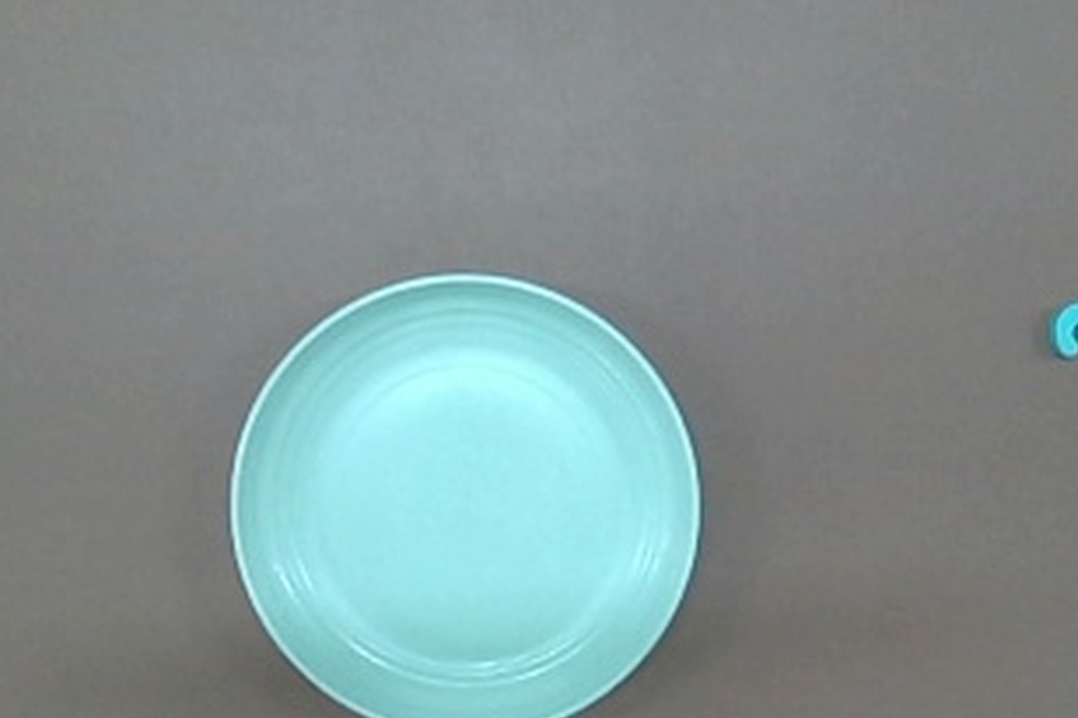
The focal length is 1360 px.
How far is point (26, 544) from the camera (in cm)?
59.5
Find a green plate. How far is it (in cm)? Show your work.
Location: (467, 506)
Endpoints: (232, 506), (701, 506)
Size in the image = 701 - 232 = 469 px
True size ≈ 19.8 cm
Depth = focal length × true size / size in the image = 1360 × 19.8 / 469 = 57.4 cm
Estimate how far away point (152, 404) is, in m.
0.587
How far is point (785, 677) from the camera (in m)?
0.610
